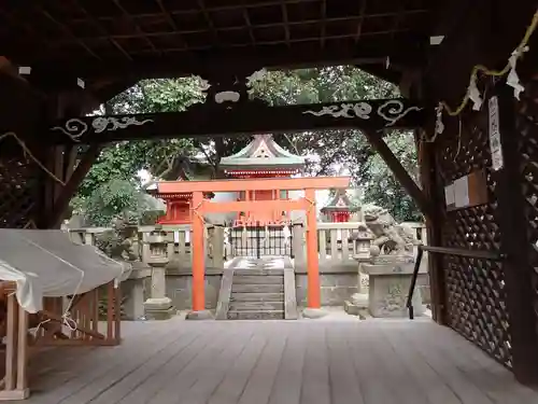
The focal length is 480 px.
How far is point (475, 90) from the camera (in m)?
3.221
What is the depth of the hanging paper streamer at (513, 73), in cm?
252.9
